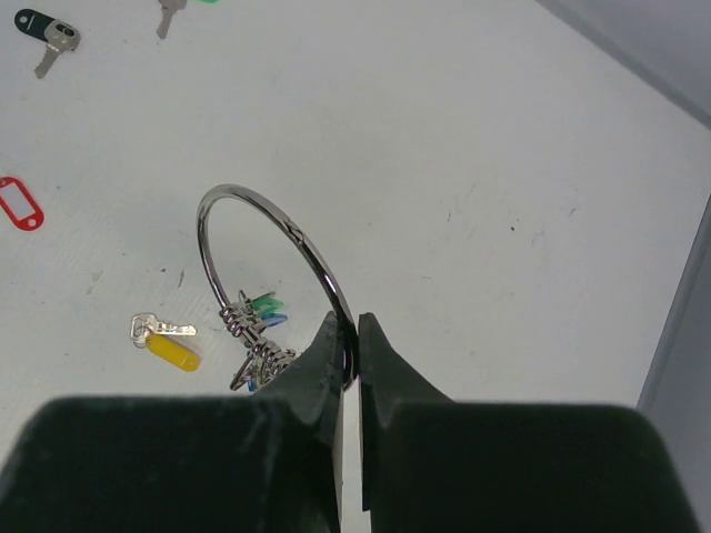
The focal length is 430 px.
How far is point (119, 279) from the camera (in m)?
0.367
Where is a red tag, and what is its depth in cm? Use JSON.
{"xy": [18, 202], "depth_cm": 35.3}
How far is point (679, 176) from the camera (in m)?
0.525
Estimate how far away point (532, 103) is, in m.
0.484
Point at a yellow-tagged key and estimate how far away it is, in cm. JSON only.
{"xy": [163, 347], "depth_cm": 36.1}
